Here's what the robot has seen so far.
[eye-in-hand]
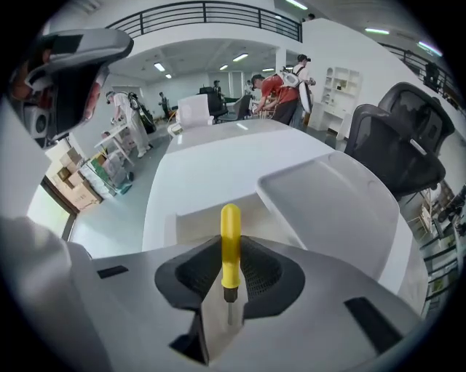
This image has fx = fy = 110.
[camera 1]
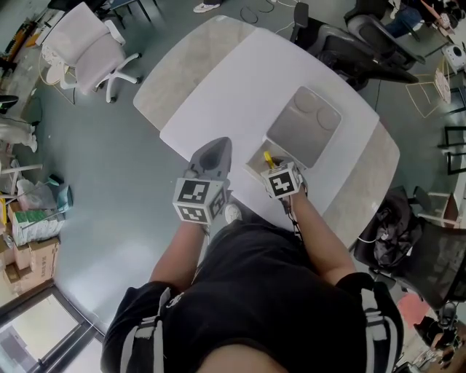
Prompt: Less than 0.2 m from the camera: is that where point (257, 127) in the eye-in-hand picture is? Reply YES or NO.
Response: NO

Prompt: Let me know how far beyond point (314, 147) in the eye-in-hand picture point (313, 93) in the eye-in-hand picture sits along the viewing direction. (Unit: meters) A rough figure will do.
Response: 1.8

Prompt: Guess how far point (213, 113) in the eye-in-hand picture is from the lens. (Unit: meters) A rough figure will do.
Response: 2.1

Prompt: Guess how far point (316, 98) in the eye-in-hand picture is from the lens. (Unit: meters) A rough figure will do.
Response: 2.2

